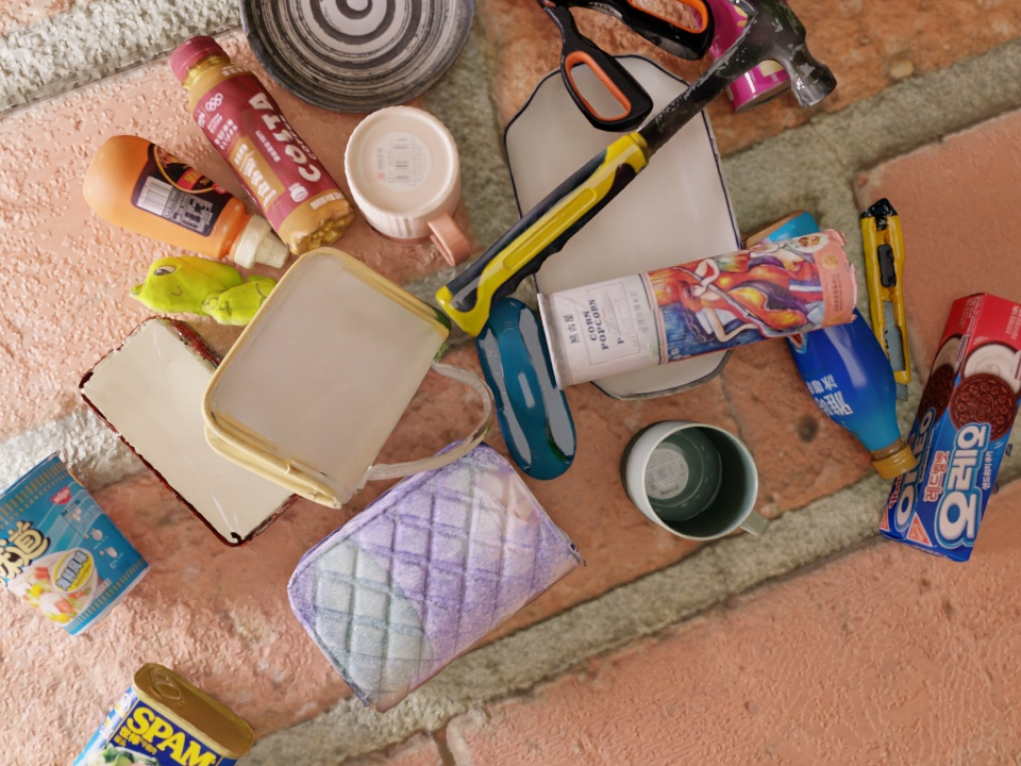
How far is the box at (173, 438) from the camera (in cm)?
71.5
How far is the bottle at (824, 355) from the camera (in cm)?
76.0
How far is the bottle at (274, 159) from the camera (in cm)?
72.2
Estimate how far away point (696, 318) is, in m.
0.657
